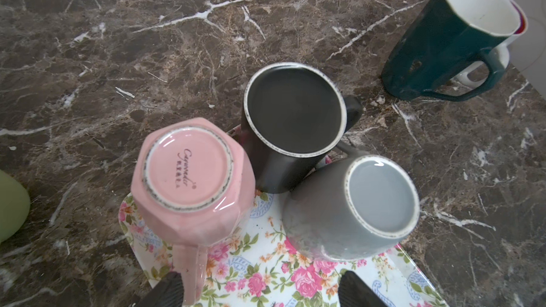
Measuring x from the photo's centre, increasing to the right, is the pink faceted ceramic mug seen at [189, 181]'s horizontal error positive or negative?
negative

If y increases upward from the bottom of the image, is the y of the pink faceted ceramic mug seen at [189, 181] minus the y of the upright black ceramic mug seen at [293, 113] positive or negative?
negative

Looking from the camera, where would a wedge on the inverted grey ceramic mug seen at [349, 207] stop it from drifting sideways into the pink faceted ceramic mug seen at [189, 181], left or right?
left

